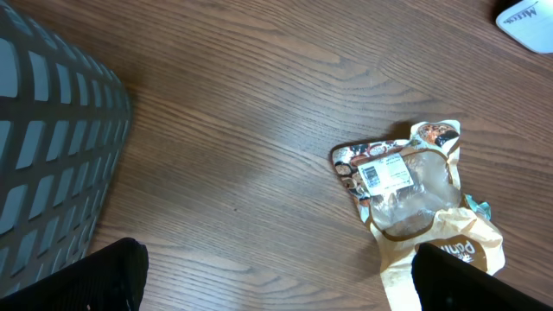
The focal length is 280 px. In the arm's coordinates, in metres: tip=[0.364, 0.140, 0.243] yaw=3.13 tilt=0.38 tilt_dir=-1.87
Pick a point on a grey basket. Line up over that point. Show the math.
Grey basket: at (66, 112)
Going straight down, the gripper lands at: (254, 164)
Offset right in the picture ≈ -0.116 m
Offset up in the picture ≈ 0.052 m
Picture right, in the arm's axes = (cos(yaw), sin(yaw)) = (cos(3.13), sin(3.13)) = (-1.000, 0.012)
Picture up, in the arm's axes = (-sin(yaw), cos(yaw)) = (-0.012, -1.000)
Move = offset right × picture right + offset up × picture up = -0.116 × (-1.000, 0.012) + 0.052 × (-0.012, -1.000) = (0.115, -0.053) m
New position = tip + move = (0.364, 0.140) + (0.115, -0.053) = (0.479, 0.087) m
Distance to move = √(0.115² + (-0.053)²) = 0.127 m
Lined up to begin with (within 0.02 m)? 0.127 ≥ 0.02, so no
